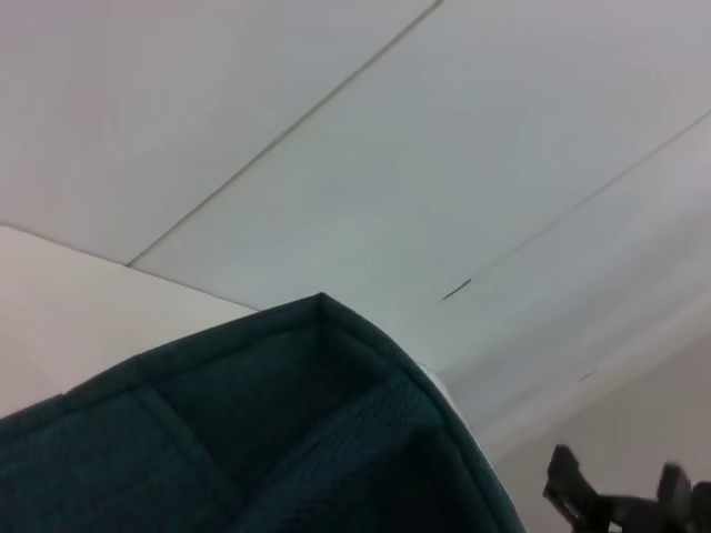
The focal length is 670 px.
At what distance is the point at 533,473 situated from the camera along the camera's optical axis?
5.523 feet

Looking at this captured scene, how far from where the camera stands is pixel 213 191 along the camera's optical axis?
0.458 m

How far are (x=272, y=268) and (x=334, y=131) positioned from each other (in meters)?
0.151

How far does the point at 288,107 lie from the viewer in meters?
0.423

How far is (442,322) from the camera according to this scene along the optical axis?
0.819 m

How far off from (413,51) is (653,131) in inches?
12.90

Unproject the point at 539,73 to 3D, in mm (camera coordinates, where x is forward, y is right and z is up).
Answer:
(500, 140, 144)

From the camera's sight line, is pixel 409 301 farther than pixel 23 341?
Yes

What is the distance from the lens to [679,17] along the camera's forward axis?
515 millimetres

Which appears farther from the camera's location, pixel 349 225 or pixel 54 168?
pixel 349 225

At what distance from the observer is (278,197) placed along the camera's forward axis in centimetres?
49.0

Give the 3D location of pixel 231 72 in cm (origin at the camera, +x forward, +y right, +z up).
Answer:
(38.5, -6.6, 11.2)

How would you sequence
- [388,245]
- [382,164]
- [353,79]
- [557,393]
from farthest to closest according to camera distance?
[557,393], [388,245], [382,164], [353,79]

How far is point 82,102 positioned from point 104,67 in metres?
0.025

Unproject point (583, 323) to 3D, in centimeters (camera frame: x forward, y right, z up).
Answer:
(106.2, 36.6, -8.4)

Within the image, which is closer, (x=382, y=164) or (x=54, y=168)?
(x=54, y=168)

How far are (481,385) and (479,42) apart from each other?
0.758 m

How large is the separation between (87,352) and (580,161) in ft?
1.508

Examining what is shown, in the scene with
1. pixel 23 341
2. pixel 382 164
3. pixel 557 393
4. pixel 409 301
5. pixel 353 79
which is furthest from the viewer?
pixel 557 393

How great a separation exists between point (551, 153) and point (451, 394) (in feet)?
1.881

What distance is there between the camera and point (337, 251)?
1.917ft

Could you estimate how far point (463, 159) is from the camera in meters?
0.549

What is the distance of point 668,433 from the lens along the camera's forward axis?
1.586m
